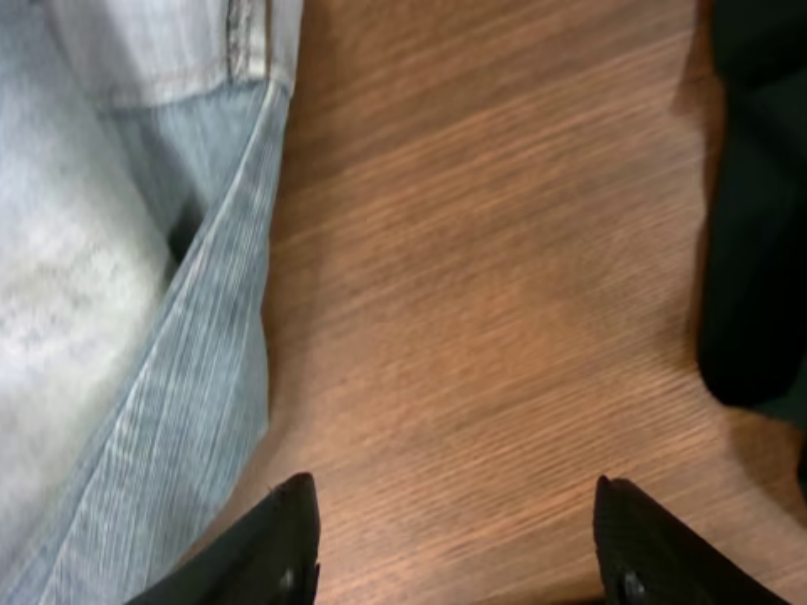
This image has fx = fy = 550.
Prompt: how far is the denim hem seen at column 187, row 336 away from the gripper tips
Response: about 0.115 m

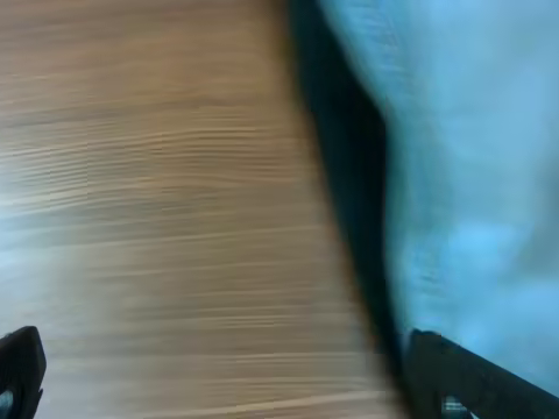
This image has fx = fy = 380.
Prompt: how far is the denim seen at column 480, row 185 away from the gripper tips
Response: about 0.187 m

